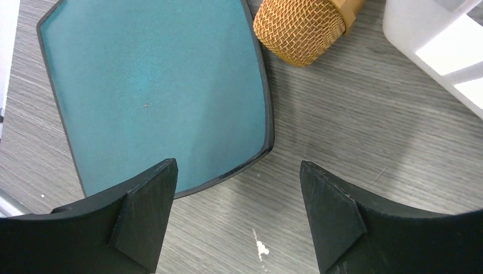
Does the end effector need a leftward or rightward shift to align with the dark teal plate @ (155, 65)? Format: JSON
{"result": "left"}
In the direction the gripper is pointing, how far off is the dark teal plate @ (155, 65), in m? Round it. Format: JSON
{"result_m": 0.08}
